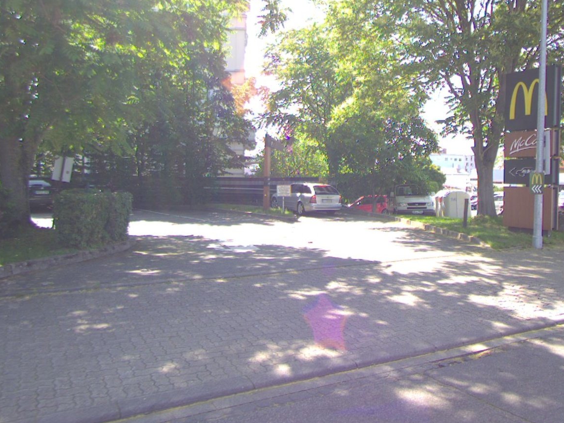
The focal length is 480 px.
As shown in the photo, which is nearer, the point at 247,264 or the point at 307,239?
the point at 247,264

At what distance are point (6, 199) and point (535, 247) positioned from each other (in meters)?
11.2

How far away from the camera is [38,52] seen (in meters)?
7.06

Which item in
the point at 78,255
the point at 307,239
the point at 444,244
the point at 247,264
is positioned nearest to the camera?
the point at 247,264

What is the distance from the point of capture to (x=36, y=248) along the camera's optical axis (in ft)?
28.7

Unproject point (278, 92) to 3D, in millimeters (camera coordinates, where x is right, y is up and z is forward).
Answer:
(-209, 6485, 27013)

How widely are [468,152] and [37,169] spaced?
2022cm

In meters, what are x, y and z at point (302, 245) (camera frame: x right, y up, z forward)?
(0.45, -0.73, 10.57)

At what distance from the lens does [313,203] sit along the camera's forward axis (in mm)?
20168

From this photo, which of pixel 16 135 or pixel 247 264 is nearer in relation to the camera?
pixel 247 264

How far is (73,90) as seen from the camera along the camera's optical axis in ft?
25.6

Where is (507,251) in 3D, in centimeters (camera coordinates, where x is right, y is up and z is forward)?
(486, -83, 1015)

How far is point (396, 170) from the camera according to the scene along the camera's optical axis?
70.2 feet

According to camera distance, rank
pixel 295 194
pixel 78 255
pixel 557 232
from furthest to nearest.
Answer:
pixel 295 194 → pixel 557 232 → pixel 78 255

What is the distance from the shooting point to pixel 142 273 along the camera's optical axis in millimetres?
7237

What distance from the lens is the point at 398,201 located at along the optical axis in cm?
2224

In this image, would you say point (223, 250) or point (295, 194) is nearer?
point (223, 250)

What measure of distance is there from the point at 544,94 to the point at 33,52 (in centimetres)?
1167

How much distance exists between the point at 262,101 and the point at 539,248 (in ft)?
54.4

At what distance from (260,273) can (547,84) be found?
9489 mm

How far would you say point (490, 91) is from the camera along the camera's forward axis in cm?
1452

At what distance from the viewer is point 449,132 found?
590 inches

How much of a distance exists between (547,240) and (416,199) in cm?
999
